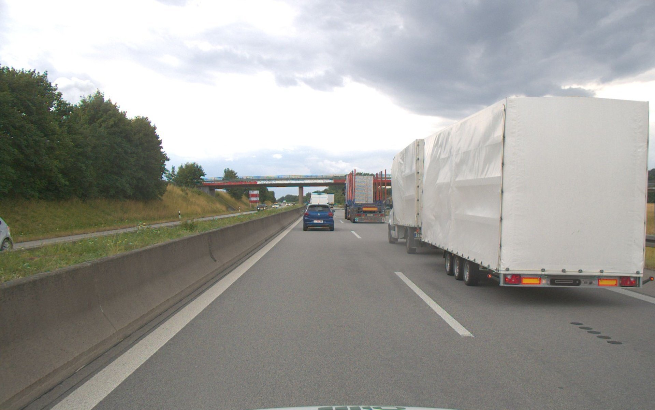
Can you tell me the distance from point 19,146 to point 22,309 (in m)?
38.7

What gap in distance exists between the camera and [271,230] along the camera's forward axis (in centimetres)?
2483

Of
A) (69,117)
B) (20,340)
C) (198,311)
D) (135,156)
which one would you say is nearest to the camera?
(20,340)

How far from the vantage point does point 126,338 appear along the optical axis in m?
6.15

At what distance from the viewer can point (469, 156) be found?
10.2 m

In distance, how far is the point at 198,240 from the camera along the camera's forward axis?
428 inches

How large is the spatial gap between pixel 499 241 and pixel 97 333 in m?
5.83

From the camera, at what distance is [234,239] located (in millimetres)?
15340

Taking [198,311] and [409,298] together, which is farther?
[409,298]

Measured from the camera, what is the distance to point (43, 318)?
477cm

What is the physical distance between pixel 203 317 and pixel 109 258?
1.49 metres

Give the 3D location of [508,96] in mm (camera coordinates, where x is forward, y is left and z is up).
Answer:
(8217, -2618, 1500)

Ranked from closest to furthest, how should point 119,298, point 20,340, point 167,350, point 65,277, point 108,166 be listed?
point 20,340 → point 65,277 → point 167,350 → point 119,298 → point 108,166

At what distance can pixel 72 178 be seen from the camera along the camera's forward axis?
46.9m

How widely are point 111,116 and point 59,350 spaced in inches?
2249

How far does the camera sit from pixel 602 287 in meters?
7.33

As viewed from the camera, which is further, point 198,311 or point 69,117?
point 69,117

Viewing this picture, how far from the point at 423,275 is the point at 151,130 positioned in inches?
2382

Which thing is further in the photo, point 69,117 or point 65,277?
point 69,117

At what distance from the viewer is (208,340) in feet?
20.4

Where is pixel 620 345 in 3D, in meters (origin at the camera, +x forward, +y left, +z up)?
(5.99, -3.13, -1.49)

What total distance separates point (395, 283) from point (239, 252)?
5.66 metres

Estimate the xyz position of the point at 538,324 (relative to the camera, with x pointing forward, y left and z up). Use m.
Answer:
(7.11, -2.66, -1.51)
